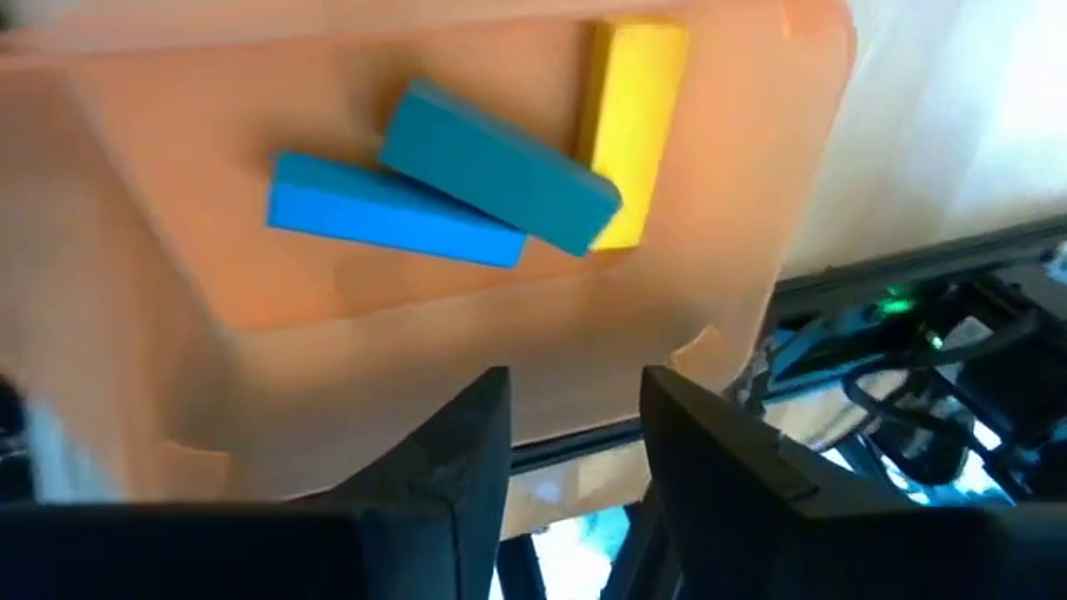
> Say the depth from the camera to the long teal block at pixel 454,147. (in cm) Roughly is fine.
15
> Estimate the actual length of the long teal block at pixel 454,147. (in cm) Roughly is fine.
7
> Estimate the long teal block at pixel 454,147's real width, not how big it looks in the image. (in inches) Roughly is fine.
1
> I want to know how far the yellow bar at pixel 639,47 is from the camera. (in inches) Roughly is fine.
6
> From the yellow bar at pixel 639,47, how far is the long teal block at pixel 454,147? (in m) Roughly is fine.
0.06
